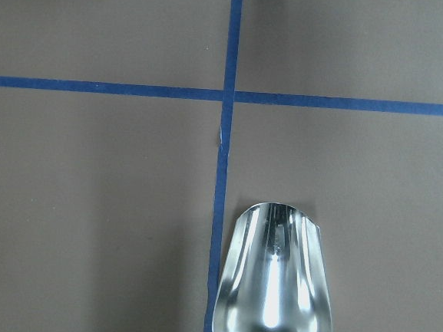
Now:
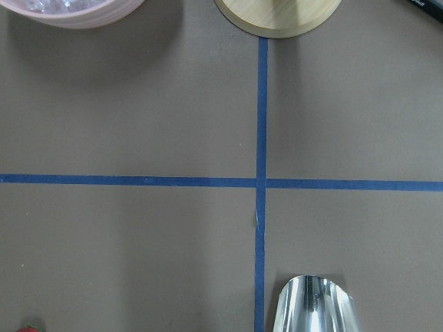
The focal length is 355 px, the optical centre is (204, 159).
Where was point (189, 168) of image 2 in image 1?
[146, 74]
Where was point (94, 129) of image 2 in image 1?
[38, 24]
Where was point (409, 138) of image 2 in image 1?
[407, 50]
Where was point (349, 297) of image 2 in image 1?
[317, 229]
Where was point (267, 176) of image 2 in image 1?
[236, 88]
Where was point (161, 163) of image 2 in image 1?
[115, 67]
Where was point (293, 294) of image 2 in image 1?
[253, 223]
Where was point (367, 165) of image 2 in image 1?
[354, 80]
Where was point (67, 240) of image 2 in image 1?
[6, 150]
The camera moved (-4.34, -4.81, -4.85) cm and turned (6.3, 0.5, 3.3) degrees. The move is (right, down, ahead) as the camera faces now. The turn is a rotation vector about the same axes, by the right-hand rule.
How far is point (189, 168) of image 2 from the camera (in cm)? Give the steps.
Match in image 1: (146, 74)
Lens distortion: small
Corrected for the turn = (146, 74) rotated by (-6.3, -0.5, -3.3) degrees = (140, 118)
Disparity in y = 118 − 168 = -50 px
Pixels from centre = 118 − 159 = -41 px
Depth = (focal length × move down − pixels from centre × move ahead) ÷ disparity = (355 × (-4.81) − (-41) × (-4.85)) ÷ (-50) = (-1707.55 − 198.85) ÷ (-50) = -1906.4 ÷ (-50) = 38.1 cm
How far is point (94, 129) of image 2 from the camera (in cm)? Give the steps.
Match in image 1: (38, 24)
Lens distortion: small
Corrected for the turn = (38, 24) rotated by (-6.3, -0.5, -3.3) degrees = (34, 76)
Disparity in x = 34 − 94 = -60 px
Pixels from centre = 34 − 204 = -170 px
Depth = (focal length × move right − pixels from centre × move ahead) ÷ disparity = (355 × (-4.34) − (-170) × (-4.85)) ÷ (-60) = (-1540.7 − 824.5) ÷ (-60) = -2365.2 ÷ (-60) = 39.4 cm
